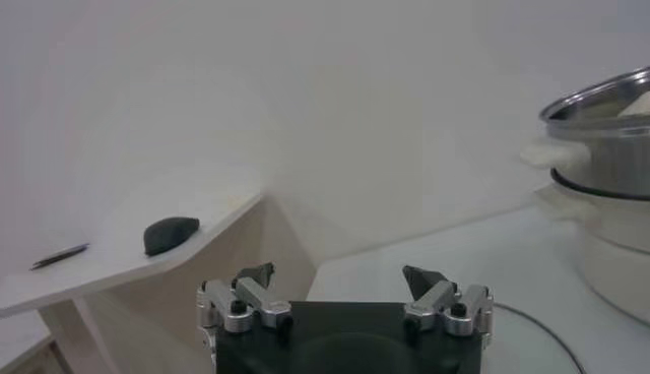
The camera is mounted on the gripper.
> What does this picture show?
It shows your gripper in front of a white shelf holding a pen and a mouse, with a pale electric-cooker-like pot on a white surface to the right.
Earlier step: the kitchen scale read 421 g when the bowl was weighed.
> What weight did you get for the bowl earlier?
The bowl weighed 421 g.
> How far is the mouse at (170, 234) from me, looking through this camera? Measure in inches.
18.8
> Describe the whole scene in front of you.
Your open gripper is at the bottom, facing white surfaces against a plain pale wall. A pen and a dark computer mouse rest on a raised white shelf to the left. On the right, a pale pot-like appliance with a steamer section and a clear lid stands on a white surface, with a dark cable nearby.
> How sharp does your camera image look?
Slightly soft and blurry
